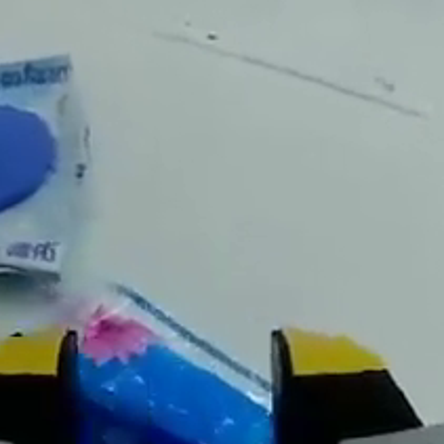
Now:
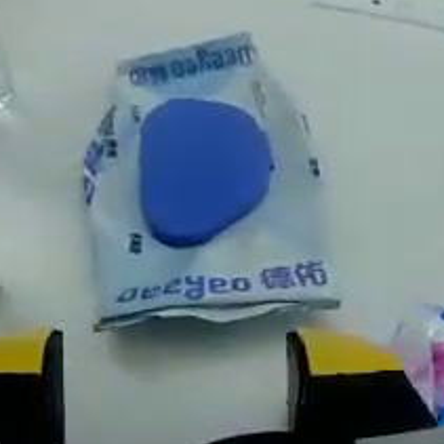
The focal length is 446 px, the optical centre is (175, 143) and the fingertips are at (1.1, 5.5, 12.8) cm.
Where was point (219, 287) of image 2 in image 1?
out of view
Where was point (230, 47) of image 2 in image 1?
[51, 66]
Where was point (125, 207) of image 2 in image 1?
out of view
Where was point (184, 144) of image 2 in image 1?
out of view
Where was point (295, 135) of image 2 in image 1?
[75, 144]
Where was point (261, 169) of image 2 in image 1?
[41, 168]
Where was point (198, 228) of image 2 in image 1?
out of view
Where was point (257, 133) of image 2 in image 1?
[48, 139]
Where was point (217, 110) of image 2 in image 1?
[24, 117]
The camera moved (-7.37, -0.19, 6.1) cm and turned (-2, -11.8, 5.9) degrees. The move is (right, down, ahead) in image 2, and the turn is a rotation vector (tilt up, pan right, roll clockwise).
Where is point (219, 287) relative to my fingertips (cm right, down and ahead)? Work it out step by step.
Match in image 1: out of view, so can't triangulate
Depth by eye ~ 18.1 cm
Right of the camera ~ 1.9 cm
Down from the camera ~ 6.1 cm
From the fingertips = (right, down, depth) - fingertips = (1.9, 6.1, 18.1) - (1.1, 5.5, 12.8) = (0.8, 0.6, 5.3) cm
Would the fingertips close on that exact spot? no
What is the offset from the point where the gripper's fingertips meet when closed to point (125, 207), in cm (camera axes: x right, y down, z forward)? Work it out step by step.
Match in image 1: out of view, so can't triangulate
Depth by eye ~ 23.8 cm
Right of the camera = (x - centre x) * depth / focal length = (125 - 175) * 23.8 / 446 = -2.7 cm
Down from the camera = (y - centre y) * depth / focal length = (207 - 143) * 23.8 / 446 = 3.4 cm
From the fingertips = (right, down, depth) - fingertips = (-2.7, 3.4, 23.8) - (1.1, 5.5, 12.8) = (-3.8, -2.1, 11.0) cm
Would the fingertips close on that exact spot? no
